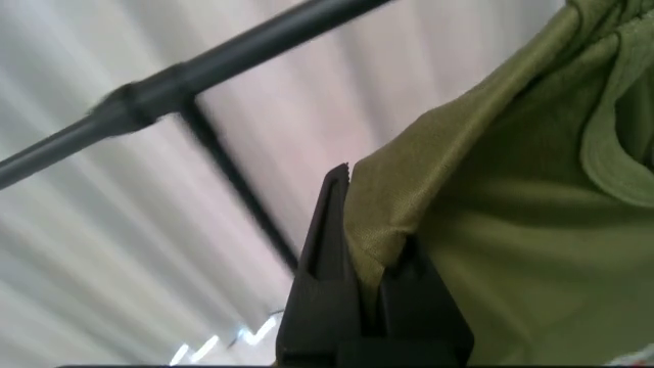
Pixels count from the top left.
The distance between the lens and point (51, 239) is 46.6 in.
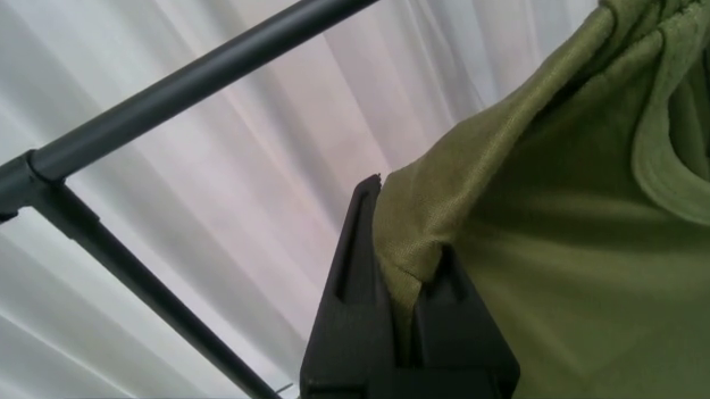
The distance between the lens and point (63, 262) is 38.4 in.
